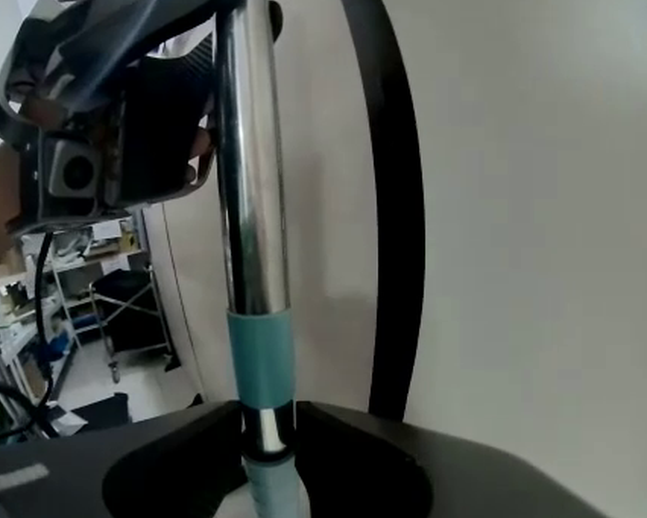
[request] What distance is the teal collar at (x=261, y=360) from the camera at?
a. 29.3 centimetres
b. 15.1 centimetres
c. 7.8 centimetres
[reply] c. 7.8 centimetres
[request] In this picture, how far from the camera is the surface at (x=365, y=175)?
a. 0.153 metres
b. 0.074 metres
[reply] a. 0.153 metres
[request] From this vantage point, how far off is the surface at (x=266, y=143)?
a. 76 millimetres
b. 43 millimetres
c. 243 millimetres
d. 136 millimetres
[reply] a. 76 millimetres
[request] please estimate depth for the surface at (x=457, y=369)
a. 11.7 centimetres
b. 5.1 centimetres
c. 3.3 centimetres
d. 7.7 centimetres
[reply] a. 11.7 centimetres
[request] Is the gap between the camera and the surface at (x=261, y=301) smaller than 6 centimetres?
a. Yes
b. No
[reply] b. No
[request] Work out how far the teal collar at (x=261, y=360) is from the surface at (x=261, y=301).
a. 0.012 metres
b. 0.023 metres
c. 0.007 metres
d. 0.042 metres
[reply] b. 0.023 metres
